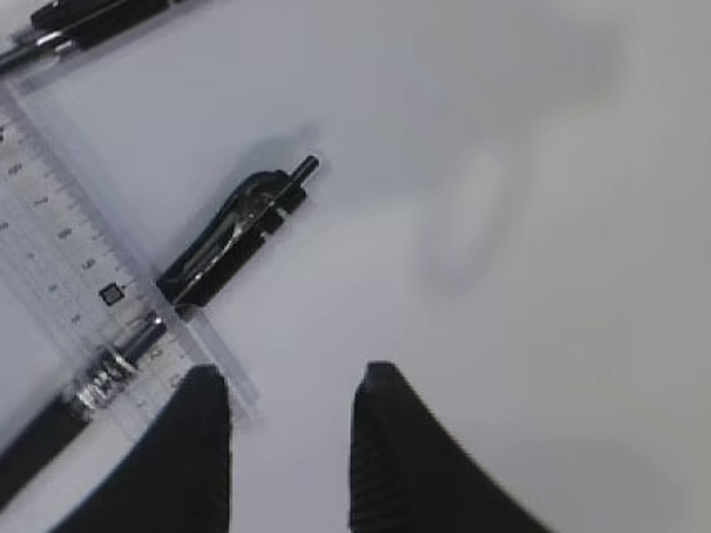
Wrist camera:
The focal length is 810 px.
Operator: how far away is the ruler located at column 10, row 150 from the camera in this shot
In centimetres, please. Reply in plain English.
Robot: The ruler located at column 10, row 150 sits about 19.1 centimetres away.
Operator: depth of pixel column 85, row 251
In centimetres, please. Reply in plain English.
Robot: 20.2 centimetres, roughly.
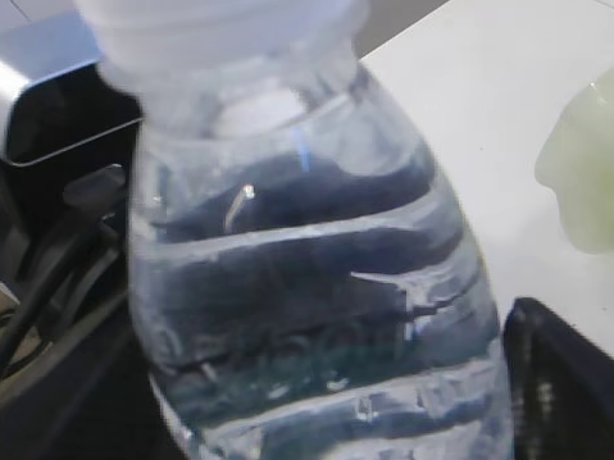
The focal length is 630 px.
Operator: how far away is pixel column 608, row 32 from the camera in this shot
In centimetres, please. Reply in plain English.
Robot: Pixel column 608, row 32 sits about 57.6 centimetres away.
Operator: depth of the pale green ruffled plate located at column 587, row 162
In centimetres, please. Reply in plain English.
Robot: 44.4 centimetres, roughly.
